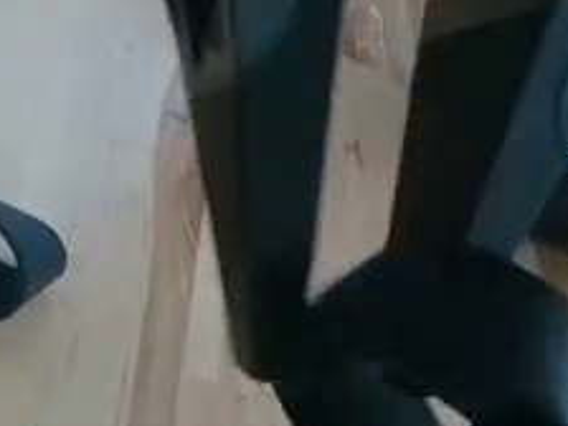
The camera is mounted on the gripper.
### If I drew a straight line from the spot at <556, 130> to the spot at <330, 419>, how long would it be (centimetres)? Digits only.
4.8

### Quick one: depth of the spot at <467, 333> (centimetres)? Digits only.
8.3

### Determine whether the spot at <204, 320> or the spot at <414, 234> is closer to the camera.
spot at <414, 234>

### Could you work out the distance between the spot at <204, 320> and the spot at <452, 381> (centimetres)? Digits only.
13.5

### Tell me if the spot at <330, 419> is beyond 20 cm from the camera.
No.

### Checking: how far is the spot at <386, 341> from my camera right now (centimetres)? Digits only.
9.4

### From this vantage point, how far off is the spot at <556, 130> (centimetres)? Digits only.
10.2

